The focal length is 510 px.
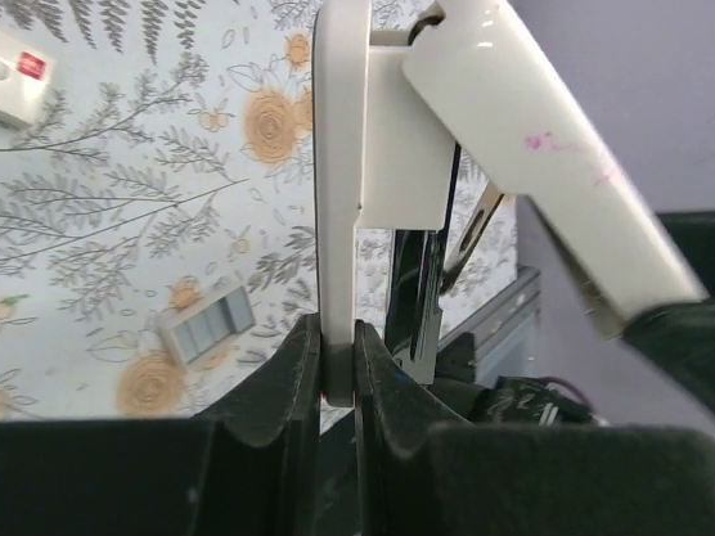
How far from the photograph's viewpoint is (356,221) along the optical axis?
113mm

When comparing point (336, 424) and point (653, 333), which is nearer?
point (653, 333)

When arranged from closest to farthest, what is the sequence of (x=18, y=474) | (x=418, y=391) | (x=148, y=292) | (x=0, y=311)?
(x=18, y=474) → (x=418, y=391) → (x=0, y=311) → (x=148, y=292)

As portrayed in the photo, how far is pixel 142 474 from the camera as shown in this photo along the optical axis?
3.1cm

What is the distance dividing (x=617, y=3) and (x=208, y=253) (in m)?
0.511

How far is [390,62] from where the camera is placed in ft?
0.323

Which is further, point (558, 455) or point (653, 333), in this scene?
point (653, 333)

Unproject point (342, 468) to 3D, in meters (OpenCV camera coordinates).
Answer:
(-0.012, 0.170, 0.424)

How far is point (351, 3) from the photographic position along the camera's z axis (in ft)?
0.317

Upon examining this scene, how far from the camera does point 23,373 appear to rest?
22.5 centimetres

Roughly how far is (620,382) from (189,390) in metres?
0.602

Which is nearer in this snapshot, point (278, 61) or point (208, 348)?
point (208, 348)

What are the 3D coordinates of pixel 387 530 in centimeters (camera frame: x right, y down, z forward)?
(0.4, 3.3, 6.2)

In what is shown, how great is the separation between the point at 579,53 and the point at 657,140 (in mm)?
130

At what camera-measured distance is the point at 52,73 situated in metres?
0.219

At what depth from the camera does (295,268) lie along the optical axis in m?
0.351

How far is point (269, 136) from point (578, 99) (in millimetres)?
427

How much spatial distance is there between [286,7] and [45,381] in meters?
0.254

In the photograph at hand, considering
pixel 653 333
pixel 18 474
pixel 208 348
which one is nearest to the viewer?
pixel 18 474

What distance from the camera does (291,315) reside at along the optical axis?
354 mm

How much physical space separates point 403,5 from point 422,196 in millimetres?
350

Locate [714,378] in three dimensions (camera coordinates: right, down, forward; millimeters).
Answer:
(84, 26, 119)

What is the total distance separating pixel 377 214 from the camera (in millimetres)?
113
